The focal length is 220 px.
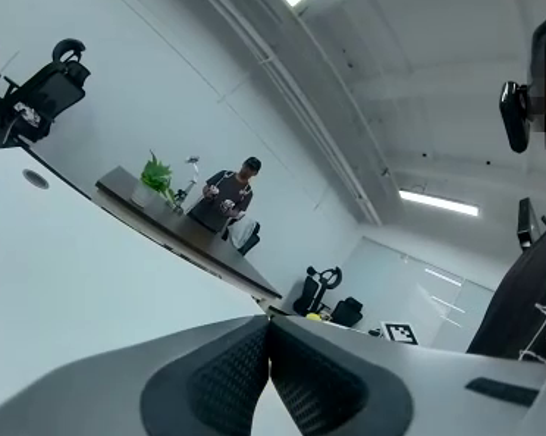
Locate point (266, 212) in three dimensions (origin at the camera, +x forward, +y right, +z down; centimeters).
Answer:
(360.7, -10.7, -9.4)

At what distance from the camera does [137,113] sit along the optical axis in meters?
2.292

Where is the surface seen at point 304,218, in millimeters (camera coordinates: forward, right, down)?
(4063, 581, 3)

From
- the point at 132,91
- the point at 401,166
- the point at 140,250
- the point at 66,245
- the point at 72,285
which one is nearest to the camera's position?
the point at 72,285

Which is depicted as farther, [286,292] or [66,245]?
[286,292]

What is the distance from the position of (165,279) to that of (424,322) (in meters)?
4.002

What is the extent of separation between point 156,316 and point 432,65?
3553 millimetres

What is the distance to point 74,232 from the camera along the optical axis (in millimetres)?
330

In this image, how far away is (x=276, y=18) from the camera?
2.300 meters

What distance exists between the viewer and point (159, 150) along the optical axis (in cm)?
254.8

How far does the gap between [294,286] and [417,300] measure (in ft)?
7.403

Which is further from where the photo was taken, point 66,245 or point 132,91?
point 132,91

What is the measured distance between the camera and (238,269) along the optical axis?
1.254m

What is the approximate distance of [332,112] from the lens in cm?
357.5

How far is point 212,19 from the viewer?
2390 mm

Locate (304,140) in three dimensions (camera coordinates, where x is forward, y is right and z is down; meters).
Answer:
(3.697, 0.554, -1.350)

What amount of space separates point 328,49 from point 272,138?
1660mm

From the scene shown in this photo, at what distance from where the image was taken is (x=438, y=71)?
7.000 feet

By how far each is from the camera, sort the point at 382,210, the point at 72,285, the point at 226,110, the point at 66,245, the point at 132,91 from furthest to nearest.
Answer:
the point at 382,210 → the point at 226,110 → the point at 132,91 → the point at 66,245 → the point at 72,285

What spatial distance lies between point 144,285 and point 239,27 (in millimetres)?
3108

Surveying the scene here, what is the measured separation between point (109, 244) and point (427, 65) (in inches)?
140.16

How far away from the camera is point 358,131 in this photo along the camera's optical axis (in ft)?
11.236

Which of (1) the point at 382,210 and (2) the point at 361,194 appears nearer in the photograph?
(2) the point at 361,194
